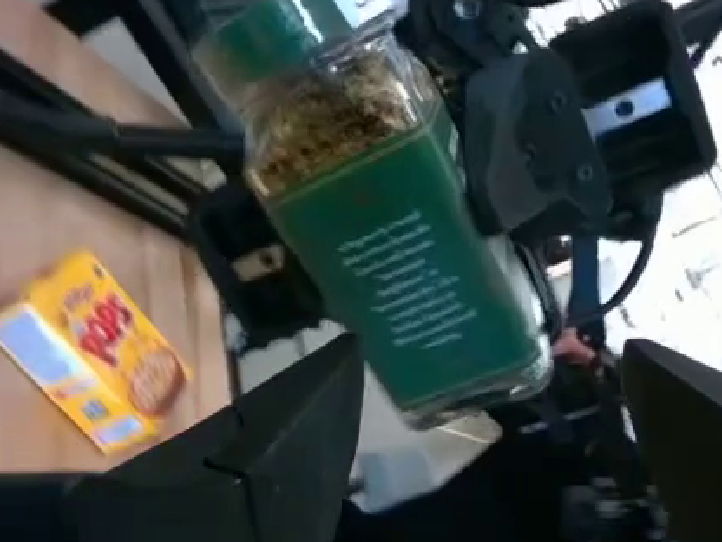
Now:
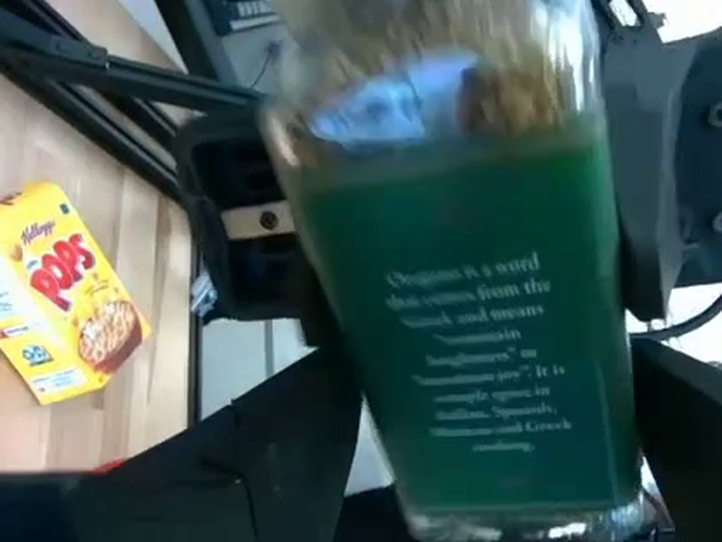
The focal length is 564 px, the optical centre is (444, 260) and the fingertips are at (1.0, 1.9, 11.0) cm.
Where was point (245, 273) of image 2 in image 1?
[262, 303]
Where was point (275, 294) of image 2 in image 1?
[293, 316]
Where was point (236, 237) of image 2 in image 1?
[248, 278]
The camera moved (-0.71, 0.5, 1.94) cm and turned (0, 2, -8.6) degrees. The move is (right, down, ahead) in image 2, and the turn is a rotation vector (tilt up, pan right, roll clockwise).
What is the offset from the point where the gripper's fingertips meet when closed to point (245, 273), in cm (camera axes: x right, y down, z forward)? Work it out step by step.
In image 1: (262, 303)
Lens distortion: small
Without the rotation = (262, 303) rotated by (0, -2, 8.6) degrees = (236, 274)
Parallax in x = 236 - 245 = -9 px, too small to triangulate
Estimated depth ≈ 17.6 cm
Right of the camera = (x - centre x) · depth / focal length = (245 - 444) · 17.6 / 564 = -6.2 cm
Down from the camera = (y - centre y) · depth / focal length = (273 - 260) · 17.6 / 564 = 0.4 cm
From the fingertips = (right, down, depth) - fingertips = (-6.2, 0.4, 17.6) - (1.0, 1.9, 11.0) = (-7.2, -1.5, 6.6) cm
Between the fingers? no
